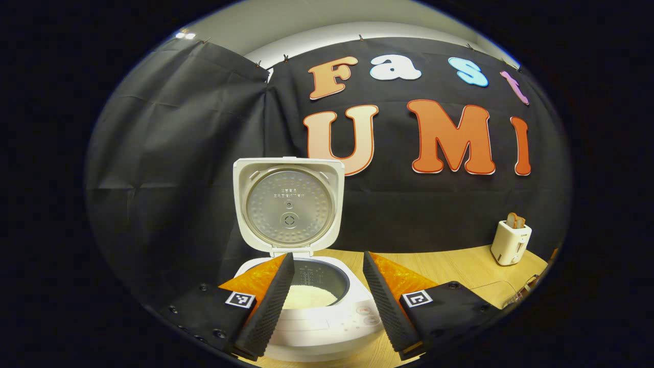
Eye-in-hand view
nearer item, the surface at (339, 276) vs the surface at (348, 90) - The surface at (339, 276).
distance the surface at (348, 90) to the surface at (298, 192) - 65.1 centimeters.
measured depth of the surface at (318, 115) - 72.1 centimeters.
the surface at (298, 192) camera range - 35.1 centimeters.
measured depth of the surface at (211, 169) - 58.8 centimeters.
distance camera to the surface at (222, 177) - 64.0 centimeters.
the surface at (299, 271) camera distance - 34.8 centimeters.
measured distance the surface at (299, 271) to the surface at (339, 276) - 11.4 centimeters.
